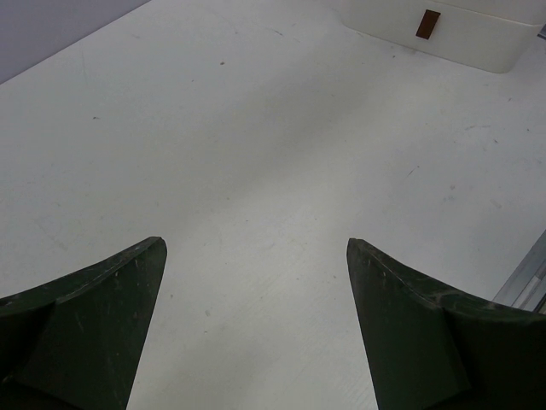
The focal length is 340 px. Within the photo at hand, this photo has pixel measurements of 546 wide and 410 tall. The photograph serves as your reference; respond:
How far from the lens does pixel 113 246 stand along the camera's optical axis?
0.397 m

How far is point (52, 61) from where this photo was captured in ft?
1.772

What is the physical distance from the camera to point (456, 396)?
6.8 centimetres

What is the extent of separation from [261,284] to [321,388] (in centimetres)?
11.8

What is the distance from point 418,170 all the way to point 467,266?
5.08 inches

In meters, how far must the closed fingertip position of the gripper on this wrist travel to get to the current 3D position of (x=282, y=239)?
0.245

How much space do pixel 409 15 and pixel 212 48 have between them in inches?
11.95

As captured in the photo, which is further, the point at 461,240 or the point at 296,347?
the point at 461,240

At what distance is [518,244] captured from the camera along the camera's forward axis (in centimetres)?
37.8

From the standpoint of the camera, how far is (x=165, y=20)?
57.4cm

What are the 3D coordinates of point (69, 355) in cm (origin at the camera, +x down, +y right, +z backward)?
(3.6, -4.8, -8.1)

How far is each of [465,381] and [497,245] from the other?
1.274ft

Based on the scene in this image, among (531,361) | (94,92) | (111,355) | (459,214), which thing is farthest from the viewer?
(94,92)

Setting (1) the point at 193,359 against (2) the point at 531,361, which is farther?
(1) the point at 193,359

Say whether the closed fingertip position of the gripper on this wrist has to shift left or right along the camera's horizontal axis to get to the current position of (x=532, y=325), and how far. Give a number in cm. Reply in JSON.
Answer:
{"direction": "right", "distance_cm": 4.2}

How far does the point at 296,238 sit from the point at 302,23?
1.258 feet

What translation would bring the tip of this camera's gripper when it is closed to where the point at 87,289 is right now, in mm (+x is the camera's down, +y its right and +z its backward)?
(5, -42, 61)

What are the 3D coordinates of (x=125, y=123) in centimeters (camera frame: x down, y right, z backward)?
(-12.2, -20.2, -47.8)

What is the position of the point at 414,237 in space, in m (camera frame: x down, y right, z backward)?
(0.033, 0.171, -0.387)

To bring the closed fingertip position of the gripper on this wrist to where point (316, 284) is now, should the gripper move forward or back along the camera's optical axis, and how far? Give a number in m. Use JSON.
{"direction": "forward", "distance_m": 0.219}

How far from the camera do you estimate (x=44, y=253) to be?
1.301 feet

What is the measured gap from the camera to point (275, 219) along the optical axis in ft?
1.324

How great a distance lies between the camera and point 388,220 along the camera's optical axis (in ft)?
1.303

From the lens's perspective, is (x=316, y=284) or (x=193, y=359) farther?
(x=316, y=284)

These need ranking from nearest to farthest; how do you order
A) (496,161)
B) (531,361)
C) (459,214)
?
(531,361)
(459,214)
(496,161)

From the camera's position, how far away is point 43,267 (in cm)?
38.8

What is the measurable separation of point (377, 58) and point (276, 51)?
0.157 metres
